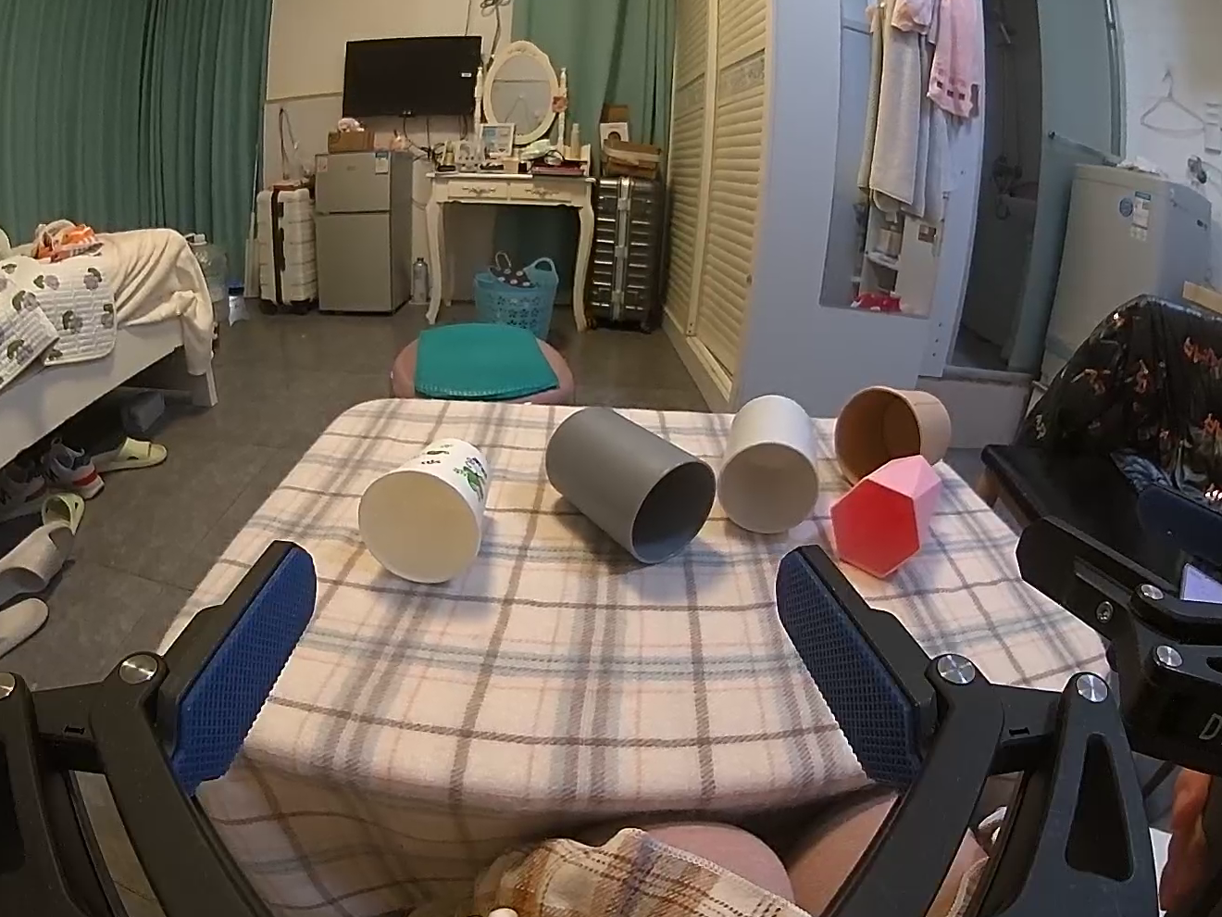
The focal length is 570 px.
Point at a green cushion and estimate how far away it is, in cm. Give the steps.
Pixel: (474, 360)
Endpoints: (417, 361), (547, 361)
Span in pixels = 547 − 417 = 130 px
True span ≈ 18.6 cm
Depth = focal length × true span / span in pixels = 570 × 18.6 / 130 = 81.6 cm
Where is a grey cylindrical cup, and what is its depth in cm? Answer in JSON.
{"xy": [639, 486], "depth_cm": 31.9}
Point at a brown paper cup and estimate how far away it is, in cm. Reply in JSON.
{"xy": [886, 423], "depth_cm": 43.9}
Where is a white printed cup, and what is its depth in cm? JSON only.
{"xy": [423, 511], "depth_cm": 30.3}
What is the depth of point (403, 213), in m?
2.730
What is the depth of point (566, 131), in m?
2.668
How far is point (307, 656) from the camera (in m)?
0.253
